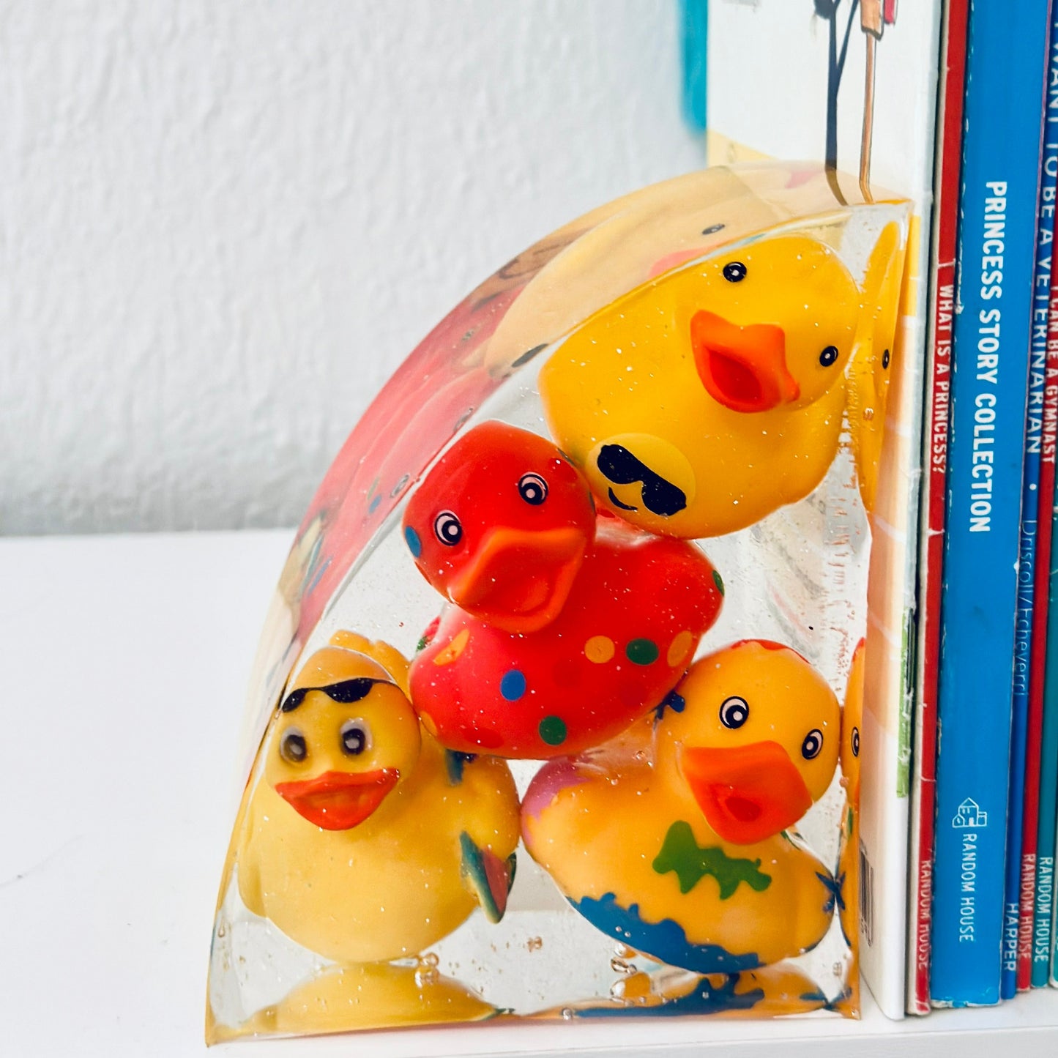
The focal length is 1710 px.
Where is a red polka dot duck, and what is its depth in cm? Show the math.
Pixel: (544, 603)
Edges: (458, 441), (617, 734)
Size in pixels = √((617 - 458)² + (734 - 441)²) = 333 px
True size ≈ 5.1 cm
Depth = focal length · true size / size in pixels = 1710 · 5.1 / 333 = 26.2 cm
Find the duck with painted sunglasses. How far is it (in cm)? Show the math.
Pixel: (370, 816)
Edges: (320, 651), (411, 952)
Size in pixels = √((411 - 320)² + (952 - 651)²) = 314 px
True size ≈ 5.0 cm
Depth = focal length · true size / size in pixels = 1710 · 5.0 / 314 = 27.2 cm
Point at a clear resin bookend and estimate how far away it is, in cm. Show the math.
Pixel: (587, 640)
Edges: (409, 1021), (796, 170)
Size in pixels = √((796 - 409)² + (1021 - 170)²) = 935 px
True size ≈ 14.8 cm
Depth = focal length · true size / size in pixels = 1710 · 14.8 / 935 = 27.1 cm
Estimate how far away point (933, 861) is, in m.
0.277
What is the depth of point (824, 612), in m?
0.279
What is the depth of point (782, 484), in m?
0.264
